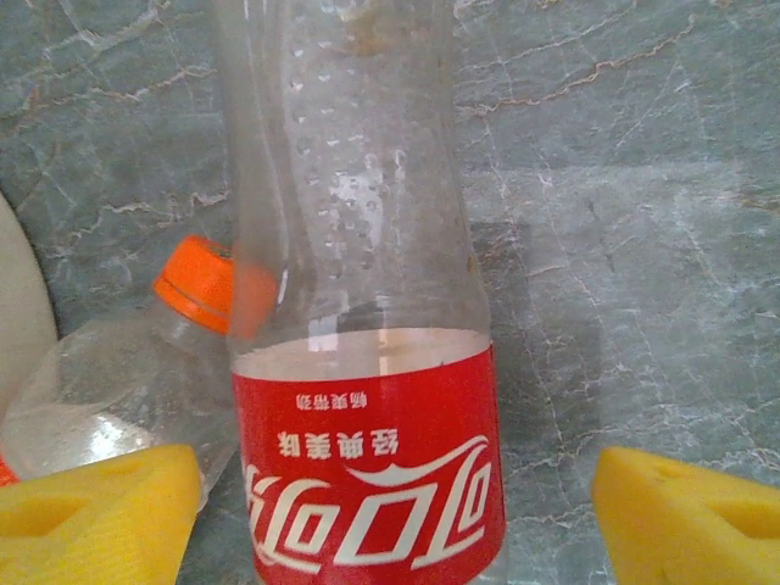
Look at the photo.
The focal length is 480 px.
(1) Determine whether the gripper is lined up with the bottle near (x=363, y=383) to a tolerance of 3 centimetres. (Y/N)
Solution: Y.
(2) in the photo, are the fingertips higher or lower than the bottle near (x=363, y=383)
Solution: Lower.
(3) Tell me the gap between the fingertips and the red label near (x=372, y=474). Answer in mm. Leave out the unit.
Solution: 7
